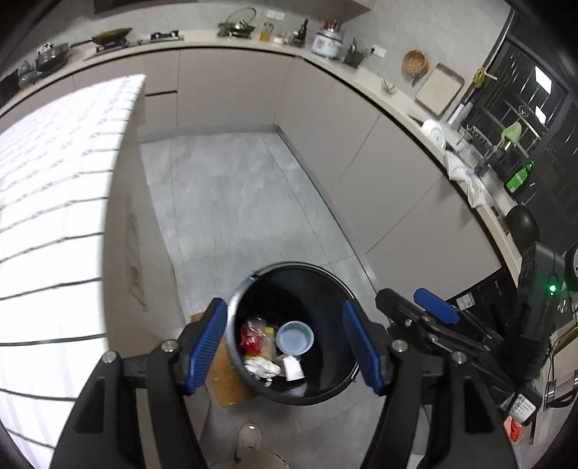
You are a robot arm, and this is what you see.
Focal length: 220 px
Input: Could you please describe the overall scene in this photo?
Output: The photo shows a kitchen with a grey tiled floor, pale cabinets and cookware along the counters. In the foreground, black gripper parts with blue pads frame a round container on the floor holding several small items.
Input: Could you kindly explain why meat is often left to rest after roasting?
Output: Resting helps the meat hold on to more of its juices when it is sliced.
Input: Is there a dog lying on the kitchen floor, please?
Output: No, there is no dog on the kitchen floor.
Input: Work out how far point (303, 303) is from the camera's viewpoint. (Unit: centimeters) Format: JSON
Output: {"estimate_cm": 46.2}
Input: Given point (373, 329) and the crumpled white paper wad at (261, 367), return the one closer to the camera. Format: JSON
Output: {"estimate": "point (373, 329)"}
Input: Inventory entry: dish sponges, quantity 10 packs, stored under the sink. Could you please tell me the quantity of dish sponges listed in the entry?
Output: 10 packs
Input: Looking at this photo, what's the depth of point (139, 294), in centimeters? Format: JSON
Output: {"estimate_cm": 29.1}
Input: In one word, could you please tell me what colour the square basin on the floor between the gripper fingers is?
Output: Black, though it's round.
